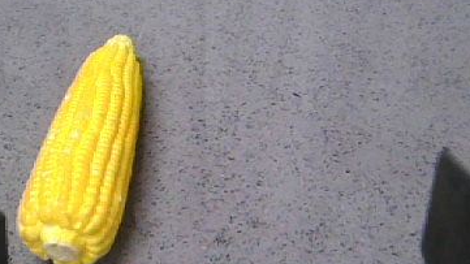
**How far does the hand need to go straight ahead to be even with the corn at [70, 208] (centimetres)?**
About 16.0 cm, forward only.

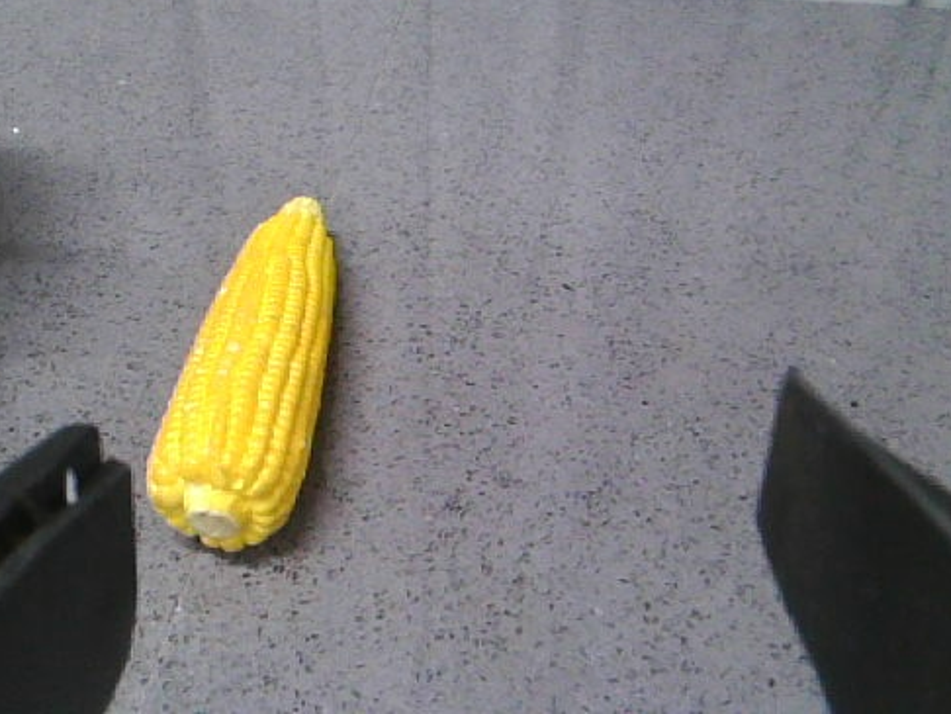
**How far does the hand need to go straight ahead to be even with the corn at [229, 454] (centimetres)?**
About 16.1 cm, forward only.

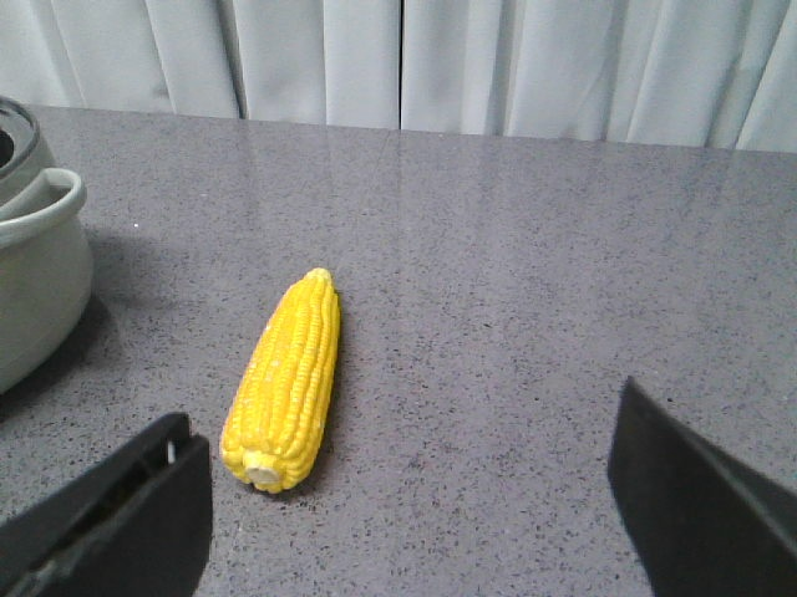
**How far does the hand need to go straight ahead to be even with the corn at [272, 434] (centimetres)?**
About 16.0 cm, forward only.

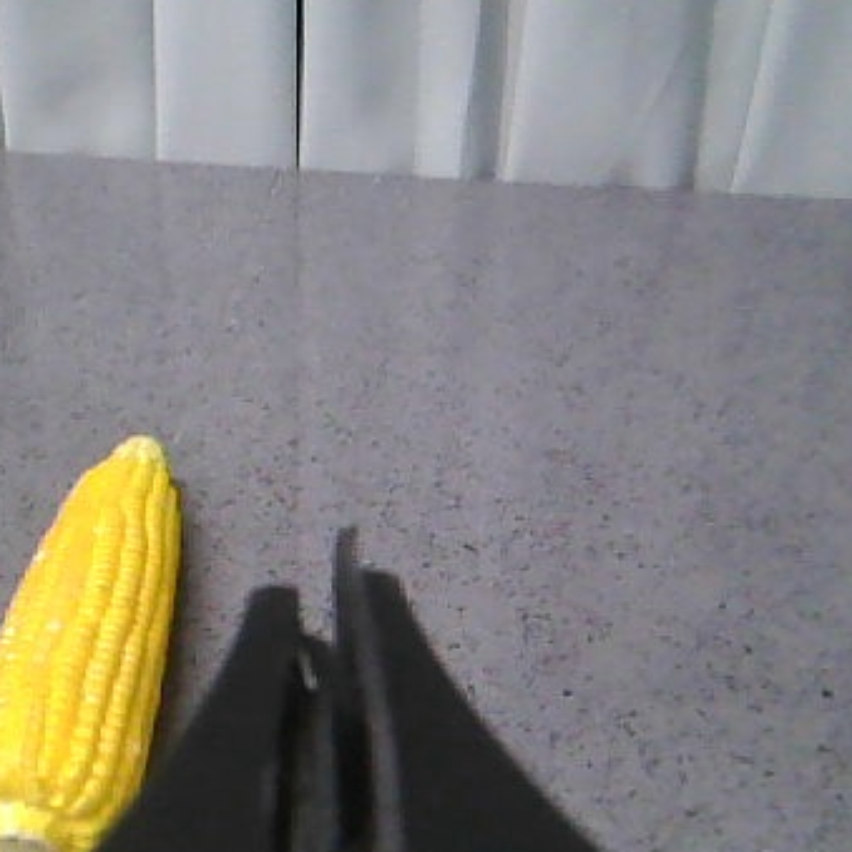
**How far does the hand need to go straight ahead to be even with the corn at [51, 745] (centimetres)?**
About 16.5 cm, forward only.

